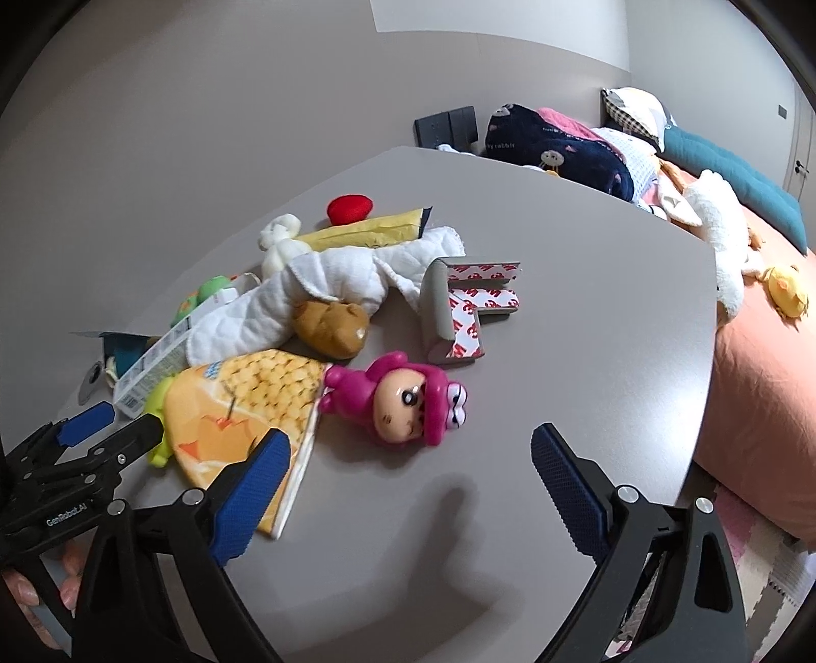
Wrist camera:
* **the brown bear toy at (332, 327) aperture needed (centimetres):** 3
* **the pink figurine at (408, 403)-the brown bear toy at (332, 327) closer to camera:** pink figurine
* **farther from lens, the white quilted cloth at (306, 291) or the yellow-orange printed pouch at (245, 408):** white quilted cloth
